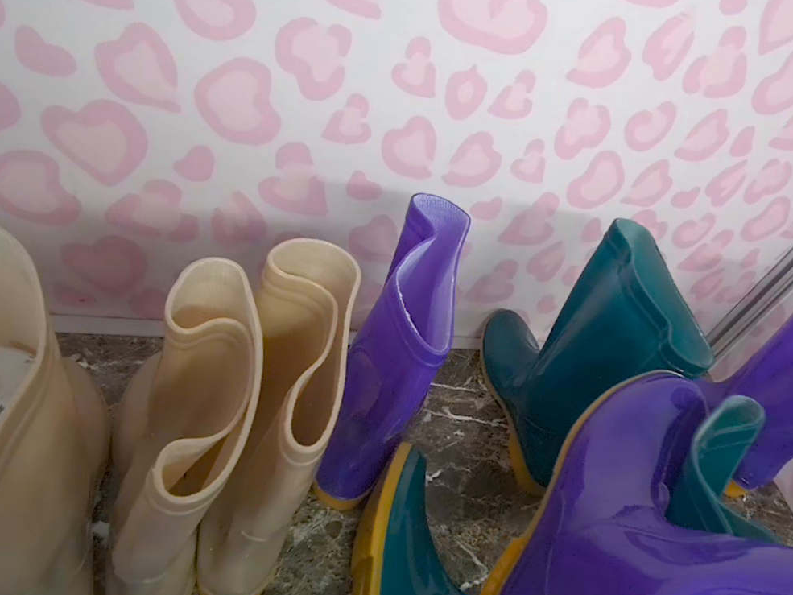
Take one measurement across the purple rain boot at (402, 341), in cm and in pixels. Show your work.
True span ≈ 28.8 cm
Endpoints: (334, 508), (458, 207)
Span in pixels = sqrt((458 - 334)^2 + (508 - 207)^2) = 326 px
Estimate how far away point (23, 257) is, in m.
0.261
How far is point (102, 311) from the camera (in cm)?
57.9
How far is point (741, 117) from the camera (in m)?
0.620
